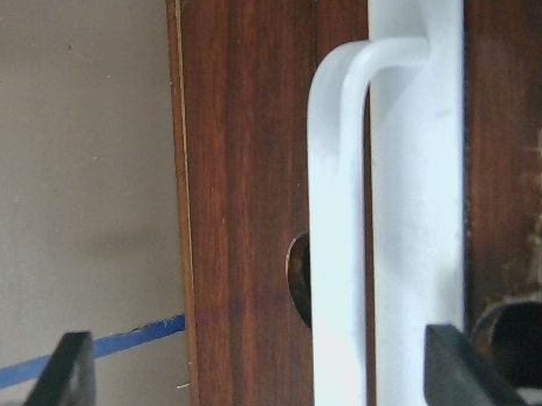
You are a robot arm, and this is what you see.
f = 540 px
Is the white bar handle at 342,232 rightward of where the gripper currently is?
yep
